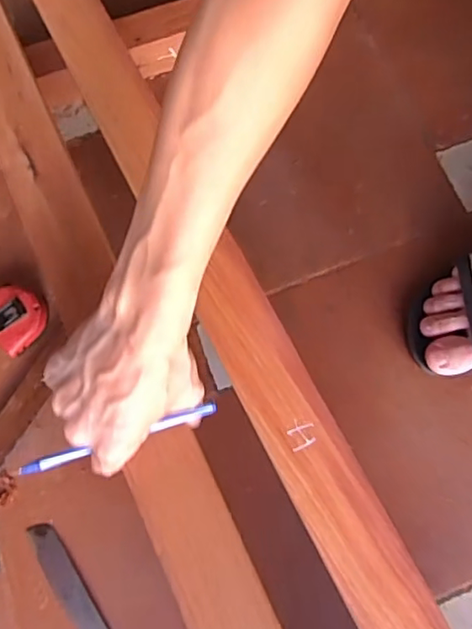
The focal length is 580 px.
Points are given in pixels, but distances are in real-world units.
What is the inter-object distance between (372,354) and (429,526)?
0.155 meters

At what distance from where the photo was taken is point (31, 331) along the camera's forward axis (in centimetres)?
54.2

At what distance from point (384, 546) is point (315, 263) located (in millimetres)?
266

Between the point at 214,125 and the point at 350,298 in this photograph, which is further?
the point at 350,298

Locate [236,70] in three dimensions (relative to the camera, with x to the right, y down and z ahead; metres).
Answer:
(0.000, -0.114, 0.268)

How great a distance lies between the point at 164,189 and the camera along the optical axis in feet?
1.023

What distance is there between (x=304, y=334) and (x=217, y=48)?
0.328 meters

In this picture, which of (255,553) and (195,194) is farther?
(255,553)

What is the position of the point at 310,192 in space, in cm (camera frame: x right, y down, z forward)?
(7.6, -12.4, 59.0)

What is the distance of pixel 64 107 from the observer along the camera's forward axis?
0.625 m

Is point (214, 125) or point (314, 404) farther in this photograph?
point (314, 404)

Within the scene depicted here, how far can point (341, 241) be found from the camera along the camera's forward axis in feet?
1.900

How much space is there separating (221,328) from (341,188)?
22.8 centimetres

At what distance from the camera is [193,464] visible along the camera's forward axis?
438 mm

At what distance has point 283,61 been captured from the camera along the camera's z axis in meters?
0.274

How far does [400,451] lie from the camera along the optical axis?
1.749 feet

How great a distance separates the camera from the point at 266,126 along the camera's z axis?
29.8 cm

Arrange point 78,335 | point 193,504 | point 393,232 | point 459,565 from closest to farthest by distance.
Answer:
point 78,335, point 193,504, point 459,565, point 393,232

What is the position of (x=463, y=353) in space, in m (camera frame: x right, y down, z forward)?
(0.202, 0.034, 0.520)

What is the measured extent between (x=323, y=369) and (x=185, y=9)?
388 millimetres

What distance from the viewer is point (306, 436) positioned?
43.4 cm

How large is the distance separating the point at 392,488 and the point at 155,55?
1.588 feet

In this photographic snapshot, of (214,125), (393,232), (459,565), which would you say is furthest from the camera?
(393,232)
